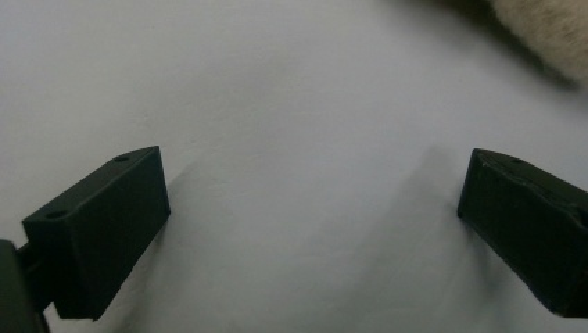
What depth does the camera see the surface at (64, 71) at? about 11.7 cm
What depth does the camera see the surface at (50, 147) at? about 10.4 cm
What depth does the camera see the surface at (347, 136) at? about 10.8 cm
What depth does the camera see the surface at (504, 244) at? about 7.1 cm
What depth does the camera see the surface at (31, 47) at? about 12.1 cm
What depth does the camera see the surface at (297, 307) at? about 8.6 cm
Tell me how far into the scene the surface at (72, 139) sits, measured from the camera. about 10.5 cm
